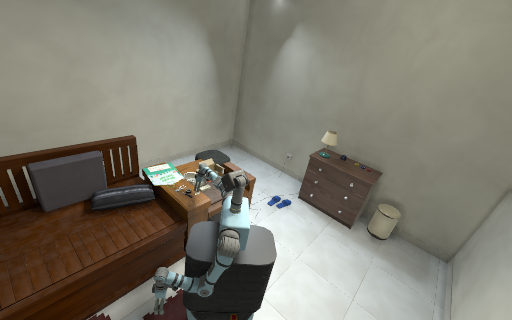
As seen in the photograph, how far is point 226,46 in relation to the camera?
340.4cm

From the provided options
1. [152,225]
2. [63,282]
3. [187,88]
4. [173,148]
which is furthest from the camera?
[173,148]

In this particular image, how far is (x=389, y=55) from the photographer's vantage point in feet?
7.995

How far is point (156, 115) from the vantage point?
3032 millimetres

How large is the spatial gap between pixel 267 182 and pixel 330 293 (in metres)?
1.731

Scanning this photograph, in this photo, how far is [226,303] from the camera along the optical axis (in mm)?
1444

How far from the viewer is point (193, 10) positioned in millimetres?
2813

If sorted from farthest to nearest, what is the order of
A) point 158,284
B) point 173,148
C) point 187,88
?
point 173,148 > point 187,88 > point 158,284

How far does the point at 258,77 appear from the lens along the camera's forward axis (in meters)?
3.637

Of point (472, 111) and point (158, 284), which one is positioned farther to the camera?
point (472, 111)

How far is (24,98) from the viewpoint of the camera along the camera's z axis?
202.5 centimetres

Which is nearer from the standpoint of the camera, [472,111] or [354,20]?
[472,111]

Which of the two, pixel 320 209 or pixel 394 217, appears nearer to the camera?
pixel 394 217

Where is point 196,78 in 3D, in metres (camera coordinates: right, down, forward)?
(-0.856, -1.173, 3.250)

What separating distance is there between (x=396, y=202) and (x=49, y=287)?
327.0 centimetres

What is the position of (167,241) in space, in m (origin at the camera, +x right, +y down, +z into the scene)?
(-0.738, 0.679, 1.883)

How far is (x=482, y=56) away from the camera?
6.559ft

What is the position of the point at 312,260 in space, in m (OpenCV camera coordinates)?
(0.574, 1.021, 2.294)

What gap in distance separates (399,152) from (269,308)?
2160 millimetres

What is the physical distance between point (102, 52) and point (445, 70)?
11.173 ft

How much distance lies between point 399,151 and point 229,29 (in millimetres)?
2828

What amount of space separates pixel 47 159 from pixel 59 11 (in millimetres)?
1310

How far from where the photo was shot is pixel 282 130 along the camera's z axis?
359.4 centimetres
